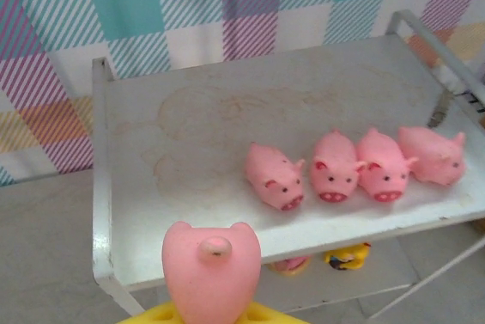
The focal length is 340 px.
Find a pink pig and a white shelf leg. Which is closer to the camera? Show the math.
Pink pig: pixel (440, 166), depth ~ 21.8 cm
White shelf leg: pixel (482, 241), depth ~ 27.0 cm
Depths: 21.8 < 27.0
Answer: pink pig
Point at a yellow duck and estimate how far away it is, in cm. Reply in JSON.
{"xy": [348, 257], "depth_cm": 34.7}
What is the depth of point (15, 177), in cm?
67.1
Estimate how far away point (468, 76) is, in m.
0.255
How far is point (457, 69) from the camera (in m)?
0.261
